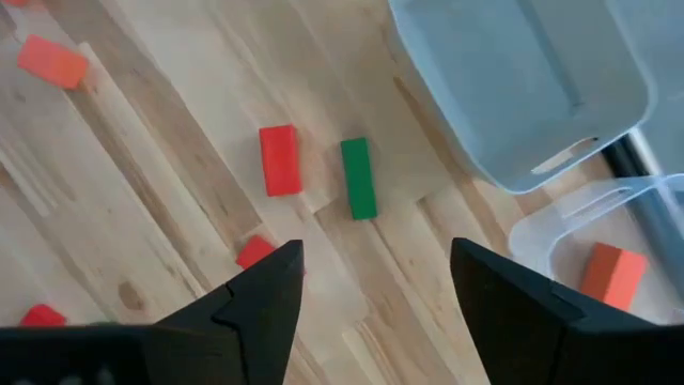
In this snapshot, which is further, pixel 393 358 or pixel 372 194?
pixel 393 358

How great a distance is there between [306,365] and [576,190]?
13.00 inches

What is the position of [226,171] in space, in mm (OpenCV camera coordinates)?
(-119, -21, 334)

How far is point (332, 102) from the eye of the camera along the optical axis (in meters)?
0.332

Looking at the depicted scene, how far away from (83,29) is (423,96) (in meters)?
0.323

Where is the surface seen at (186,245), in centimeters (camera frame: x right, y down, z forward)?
(-16.0, 5.1, 33.9)

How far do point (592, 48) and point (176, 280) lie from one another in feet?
1.414

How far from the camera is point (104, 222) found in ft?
1.092

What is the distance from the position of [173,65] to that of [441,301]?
35.3 centimetres

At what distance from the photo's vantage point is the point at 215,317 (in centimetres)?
6.1

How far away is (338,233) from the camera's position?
1.142 ft

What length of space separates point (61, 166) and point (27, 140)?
0.038 m

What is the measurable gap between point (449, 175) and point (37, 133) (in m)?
0.395

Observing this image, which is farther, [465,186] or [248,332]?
[465,186]

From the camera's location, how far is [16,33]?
314 millimetres

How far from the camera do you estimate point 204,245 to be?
13.37 inches

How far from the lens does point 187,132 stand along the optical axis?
1.079ft

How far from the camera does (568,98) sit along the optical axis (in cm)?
33.1

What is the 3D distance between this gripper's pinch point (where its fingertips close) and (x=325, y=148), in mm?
237

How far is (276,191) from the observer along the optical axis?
12.11 inches

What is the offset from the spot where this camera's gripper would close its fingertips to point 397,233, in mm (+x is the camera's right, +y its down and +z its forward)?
(38, 22, 242)

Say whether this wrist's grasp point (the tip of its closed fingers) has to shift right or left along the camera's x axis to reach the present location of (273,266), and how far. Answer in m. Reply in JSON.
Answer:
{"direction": "left", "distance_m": 0.029}

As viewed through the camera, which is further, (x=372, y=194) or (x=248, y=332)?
(x=372, y=194)

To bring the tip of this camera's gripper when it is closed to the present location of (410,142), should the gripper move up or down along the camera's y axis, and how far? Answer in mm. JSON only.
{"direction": "up", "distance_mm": 68}

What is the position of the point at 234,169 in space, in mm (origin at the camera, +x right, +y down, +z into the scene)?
(-111, -23, 334)
